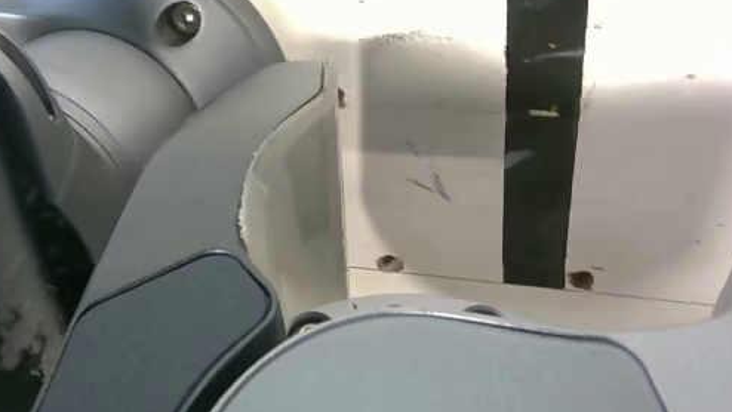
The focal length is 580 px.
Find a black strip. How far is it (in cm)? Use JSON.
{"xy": [550, 34], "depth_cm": 15.6}
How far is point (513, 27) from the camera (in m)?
0.158
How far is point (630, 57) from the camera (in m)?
0.153
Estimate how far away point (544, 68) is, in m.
0.161
